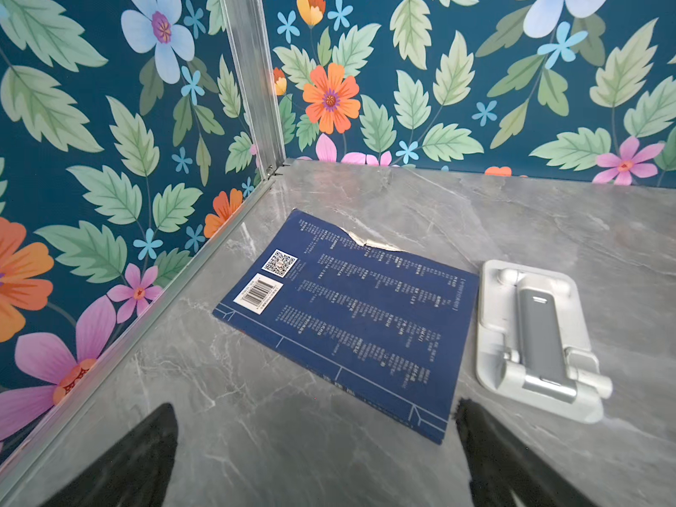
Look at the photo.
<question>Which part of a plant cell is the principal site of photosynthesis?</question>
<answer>Photosynthesis takes place principally in the chloroplasts.</answer>
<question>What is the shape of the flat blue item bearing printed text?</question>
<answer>The flat blue item is roughly rectangular.</answer>
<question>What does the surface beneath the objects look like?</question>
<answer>The surface is grey with a marble-like pattern of pale veins.</answer>
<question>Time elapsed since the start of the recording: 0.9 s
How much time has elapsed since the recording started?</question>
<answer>0.9 seconds.</answer>
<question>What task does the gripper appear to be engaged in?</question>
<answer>Possibly approaching an item to grasp it.</answer>
<question>I want to know how far the blue book at (349,316) is from the camera. Round it. Say it as you would aloud.</question>
<answer>Twenty-two centimetres</answer>
